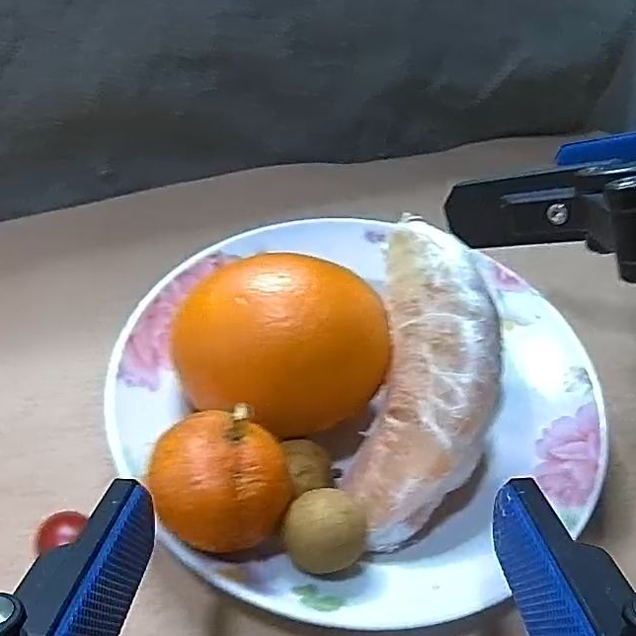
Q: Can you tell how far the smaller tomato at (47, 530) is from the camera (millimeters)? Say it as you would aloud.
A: One hundred sixty-seven millimetres.
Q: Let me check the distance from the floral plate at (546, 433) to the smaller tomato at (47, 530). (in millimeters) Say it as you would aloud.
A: One hundred seventy-four millimetres.
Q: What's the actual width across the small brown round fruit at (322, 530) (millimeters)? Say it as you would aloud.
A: Twenty-three millimetres.
